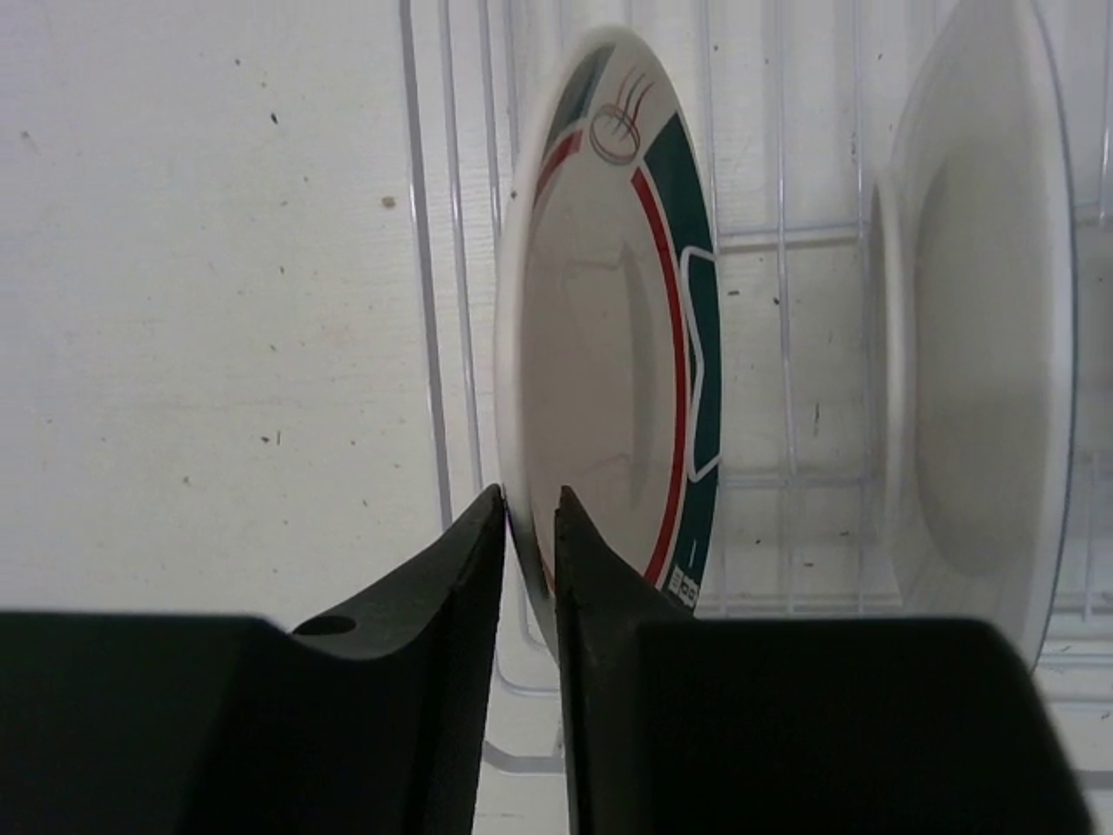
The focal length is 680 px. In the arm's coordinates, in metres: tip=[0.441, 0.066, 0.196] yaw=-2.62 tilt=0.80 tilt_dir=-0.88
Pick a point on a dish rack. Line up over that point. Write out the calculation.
Dish rack: at (793, 87)
Where the gripper would land: (528, 503)
Error right in the picture ≈ 0.079 m
Error up in the picture ≈ 0.152 m
Picture right, in the arm's axes = (cos(yaw), sin(yaw)) = (cos(-2.62), sin(-2.62)) = (-0.867, -0.498)
Picture up, in the arm's axes = (-sin(yaw), cos(yaw)) = (0.498, -0.867)
Move = error right × picture right + error up × picture up = 0.079 × (-0.867, -0.498) + 0.152 × (0.498, -0.867) = (0.007, -0.171) m
Goal = tip + move = (0.441, 0.066) + (0.007, -0.171) = (0.448, -0.105) m
Length of the move = √(0.007² + (-0.171)²) = 0.171 m
Lined up before the move (within 0.02 m)? 0.171 ≥ 0.02, so no
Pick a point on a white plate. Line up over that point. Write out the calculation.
White plate: at (609, 369)
Where the gripper would land: (528, 503)
Error right in the picture ≈ 0.012 m
Error up in the picture ≈ 0.029 m
Picture right, in the arm's axes = (cos(yaw), sin(yaw)) = (cos(-2.62), sin(-2.62)) = (-0.867, -0.498)
Picture up, in the arm's axes = (-sin(yaw), cos(yaw)) = (0.498, -0.867)
Move = error right × picture right + error up × picture up = 0.012 × (-0.867, -0.498) + 0.029 × (0.498, -0.867) = (0.004, -0.031) m
Goal = tip + move = (0.441, 0.066) + (0.004, -0.031) = (0.445, 0.035) m
Length of the move = √(0.004² + (-0.031)²) = 0.031 m
Lined up before the move (within 0.02 m)? 0.031 ≥ 0.02, so no
